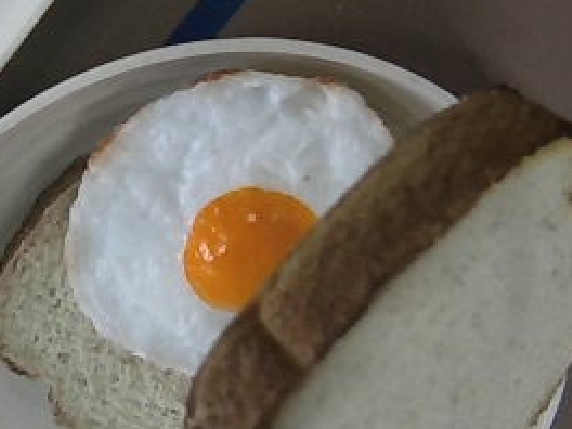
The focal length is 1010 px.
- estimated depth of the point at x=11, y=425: 0.296 meters.
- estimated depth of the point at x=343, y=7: 0.268 meters.
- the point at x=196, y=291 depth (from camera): 0.261 meters.
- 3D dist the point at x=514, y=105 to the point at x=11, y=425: 0.192 meters.
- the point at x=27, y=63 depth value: 0.254 meters.
